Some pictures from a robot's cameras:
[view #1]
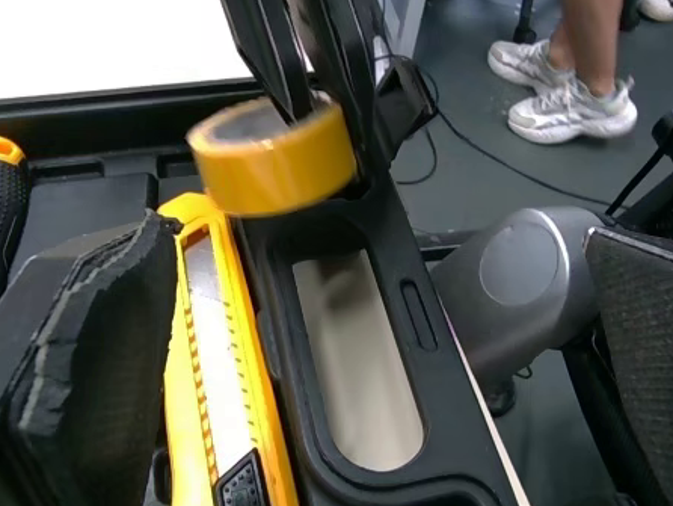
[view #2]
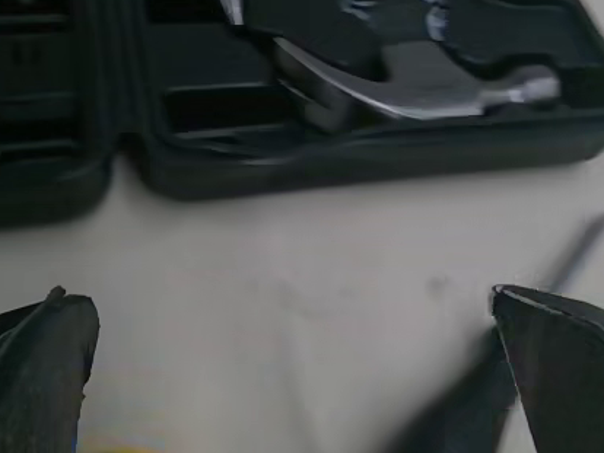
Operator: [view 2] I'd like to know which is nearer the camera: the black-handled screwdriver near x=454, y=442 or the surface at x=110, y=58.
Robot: the black-handled screwdriver near x=454, y=442
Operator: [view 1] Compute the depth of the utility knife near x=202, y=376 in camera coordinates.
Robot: 178 mm
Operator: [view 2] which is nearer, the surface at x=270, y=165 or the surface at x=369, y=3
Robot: the surface at x=270, y=165
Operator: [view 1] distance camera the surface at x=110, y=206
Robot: 226 mm
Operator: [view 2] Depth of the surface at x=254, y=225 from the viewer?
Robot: 194 mm
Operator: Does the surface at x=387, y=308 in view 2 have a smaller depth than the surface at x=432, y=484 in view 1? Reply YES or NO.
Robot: NO
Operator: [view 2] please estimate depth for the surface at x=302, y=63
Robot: 209 mm
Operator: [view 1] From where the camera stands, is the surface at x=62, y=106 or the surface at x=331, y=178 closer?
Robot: the surface at x=331, y=178
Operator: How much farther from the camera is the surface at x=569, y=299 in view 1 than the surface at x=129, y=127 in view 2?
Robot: 189 mm
